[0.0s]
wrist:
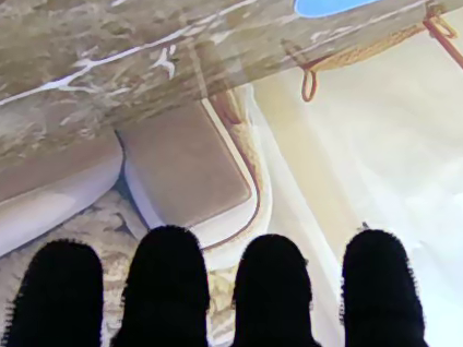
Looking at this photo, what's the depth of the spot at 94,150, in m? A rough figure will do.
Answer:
~0.50 meters
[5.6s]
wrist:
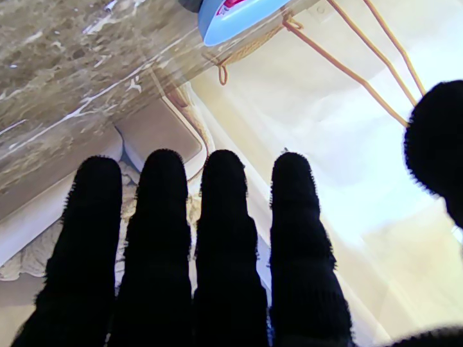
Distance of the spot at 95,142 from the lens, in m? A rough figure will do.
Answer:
~0.49 meters
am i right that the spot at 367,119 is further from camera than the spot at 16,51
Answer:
yes
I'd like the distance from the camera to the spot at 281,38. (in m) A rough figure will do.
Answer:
~0.60 meters
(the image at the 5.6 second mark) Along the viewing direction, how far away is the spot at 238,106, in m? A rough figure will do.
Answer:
~0.57 meters
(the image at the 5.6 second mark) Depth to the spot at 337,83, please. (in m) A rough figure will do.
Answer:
~0.60 meters
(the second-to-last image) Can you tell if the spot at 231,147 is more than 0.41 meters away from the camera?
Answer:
yes
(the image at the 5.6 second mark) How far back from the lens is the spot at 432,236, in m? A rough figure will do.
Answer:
~0.59 meters
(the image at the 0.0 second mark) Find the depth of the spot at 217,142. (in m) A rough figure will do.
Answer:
~0.55 meters
